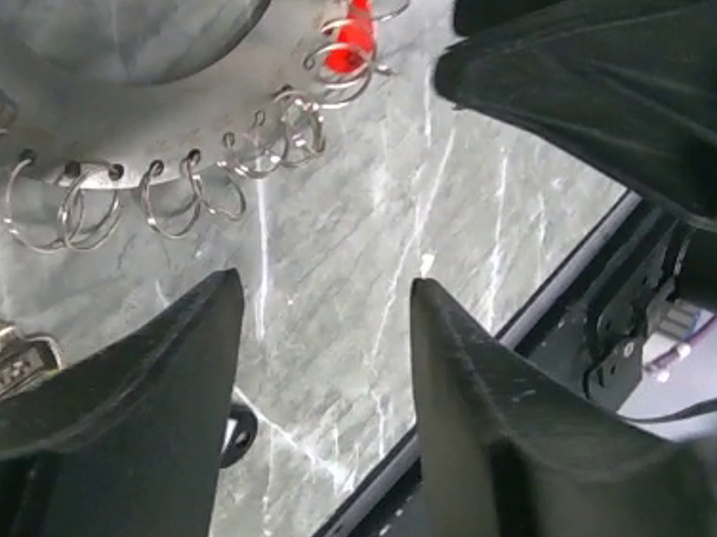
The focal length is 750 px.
camera to point <389, 117> distance pls
=> roughly 25.8 cm
If you measured straight from point <389, 117> to point <273, 402> with a ruler, what would you get?
=> roughly 10.9 cm
Estimate how far from the lens point <239, 181> is.
=> roughly 22.3 cm
Quick one: depth of point <143, 99>?
=> roughly 19.1 cm
how far away is point <338, 377> from the camera in this shot
=> roughly 28.9 cm
Estimate the camera's range to point <273, 402>.
=> roughly 26.9 cm
How far is point <73, 159> to point <143, 99>?
=> roughly 2.4 cm
